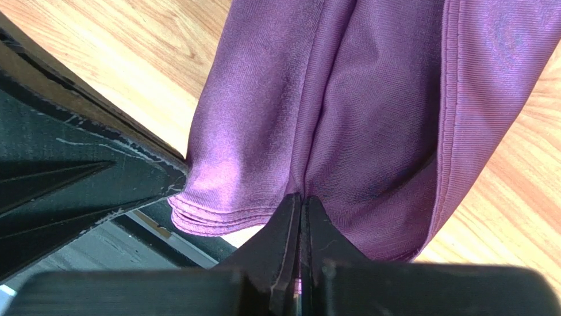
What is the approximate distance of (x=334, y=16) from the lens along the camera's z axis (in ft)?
0.43

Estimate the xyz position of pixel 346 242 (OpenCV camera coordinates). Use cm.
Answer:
(1.7, 2.2, 9.4)

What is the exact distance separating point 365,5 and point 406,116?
4.2 cm

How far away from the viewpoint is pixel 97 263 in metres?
0.25

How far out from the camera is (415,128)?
5.31 inches

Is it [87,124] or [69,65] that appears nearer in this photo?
[87,124]

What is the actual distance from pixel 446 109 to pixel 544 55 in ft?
0.14

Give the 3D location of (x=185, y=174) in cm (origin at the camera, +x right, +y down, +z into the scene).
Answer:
(-3.5, 0.6, 13.8)

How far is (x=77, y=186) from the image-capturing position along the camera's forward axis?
0.11m

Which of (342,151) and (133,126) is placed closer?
(133,126)

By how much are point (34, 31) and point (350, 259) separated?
0.18 meters

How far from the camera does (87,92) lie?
0.345ft

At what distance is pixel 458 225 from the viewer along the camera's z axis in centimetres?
17.1

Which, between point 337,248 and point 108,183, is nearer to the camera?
point 337,248

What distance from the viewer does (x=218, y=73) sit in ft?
0.46

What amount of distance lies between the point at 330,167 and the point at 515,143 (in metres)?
0.08

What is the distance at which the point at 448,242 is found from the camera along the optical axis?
17.6cm

